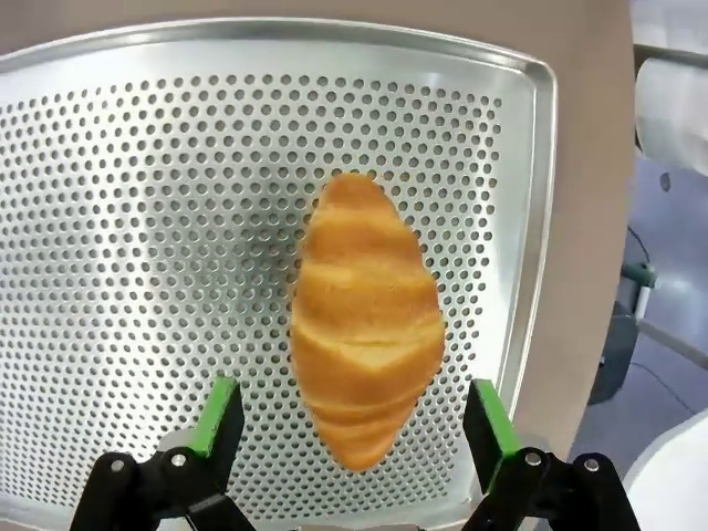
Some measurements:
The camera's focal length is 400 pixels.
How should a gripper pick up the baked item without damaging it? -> Close the fingers gently around its middle from the sides, using light force so it isn't crushed.
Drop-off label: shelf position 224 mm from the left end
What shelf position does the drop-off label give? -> 224 mm
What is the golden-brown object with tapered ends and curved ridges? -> A croissant
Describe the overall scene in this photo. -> A golden-brown pastry rests on a shiny metal tray full of small holes, which sits on a tan surface. Two black gripper fingers with green inner pads reach in from the bottom edge. On the right, a bluish-grey floor and some white and dark objects are visible in the background.
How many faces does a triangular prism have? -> A triangular prism has five faces.
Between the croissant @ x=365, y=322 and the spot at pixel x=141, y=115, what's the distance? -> Somewhere around 13.5 cm.
